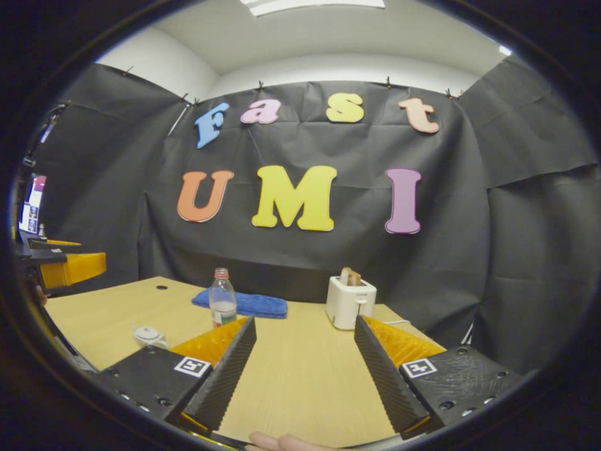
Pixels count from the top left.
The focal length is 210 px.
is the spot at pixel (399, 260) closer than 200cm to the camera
Yep

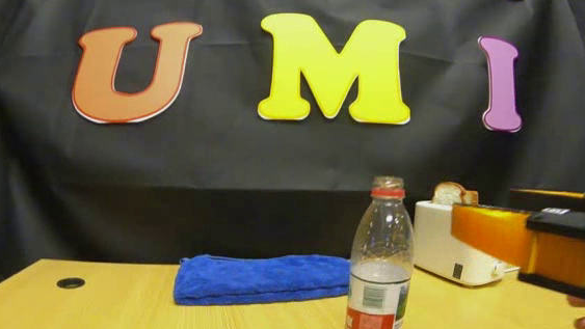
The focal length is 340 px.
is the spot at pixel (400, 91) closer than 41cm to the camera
Nope

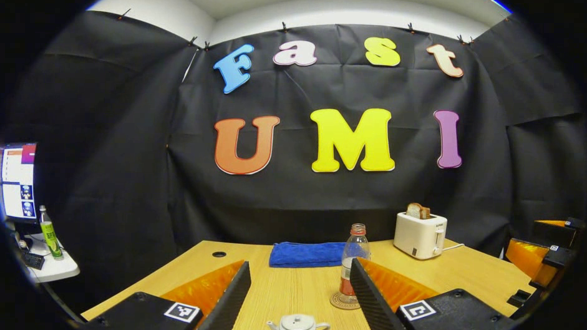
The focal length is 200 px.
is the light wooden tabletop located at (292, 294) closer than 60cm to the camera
Yep

